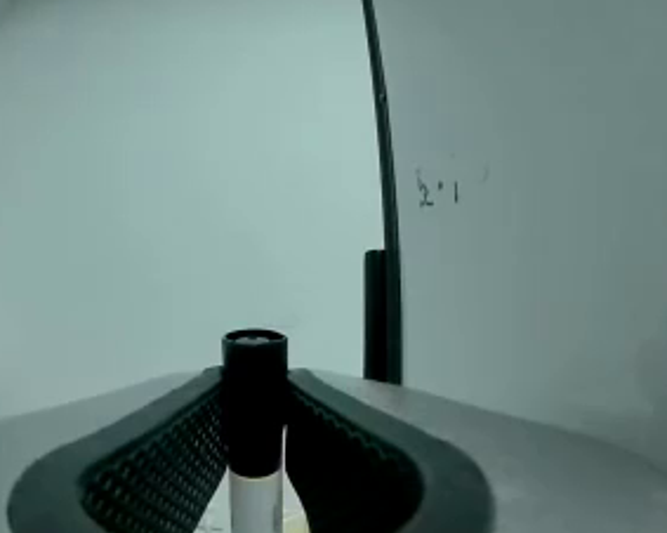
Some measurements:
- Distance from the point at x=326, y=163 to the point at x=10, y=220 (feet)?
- 4.9 feet.
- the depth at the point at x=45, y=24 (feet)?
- 4.3 feet.
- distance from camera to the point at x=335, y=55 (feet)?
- 5.2 feet.
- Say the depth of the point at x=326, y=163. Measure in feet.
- 4.9 feet.
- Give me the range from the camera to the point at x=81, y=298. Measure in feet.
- 4.1 feet.
